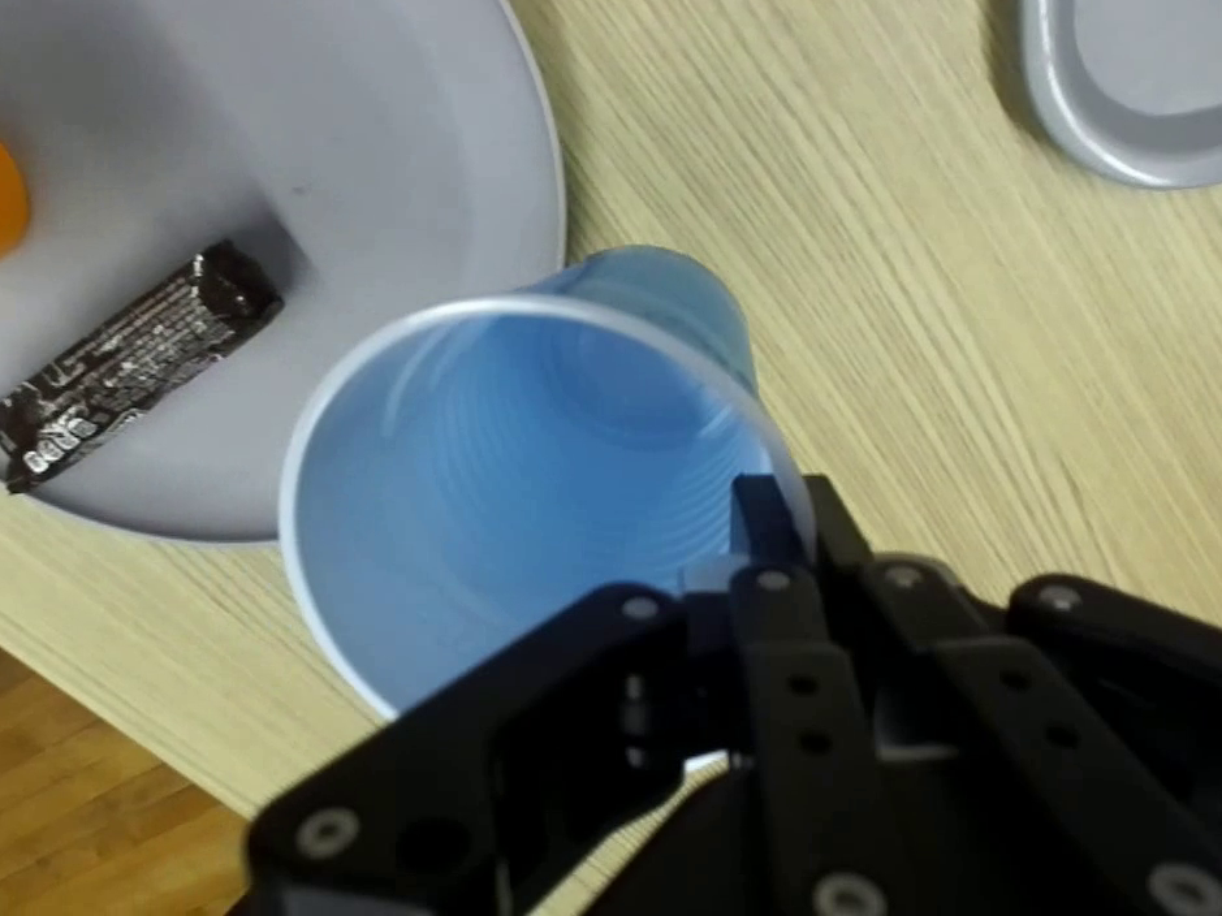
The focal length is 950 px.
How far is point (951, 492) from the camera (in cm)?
37.6
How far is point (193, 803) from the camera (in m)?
1.53
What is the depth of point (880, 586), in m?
0.12
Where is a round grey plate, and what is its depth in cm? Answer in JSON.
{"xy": [306, 117], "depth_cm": 30.5}
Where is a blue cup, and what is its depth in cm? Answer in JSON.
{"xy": [536, 426], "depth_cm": 24.2}
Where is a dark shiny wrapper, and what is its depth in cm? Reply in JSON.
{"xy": [190, 322], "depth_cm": 30.9}
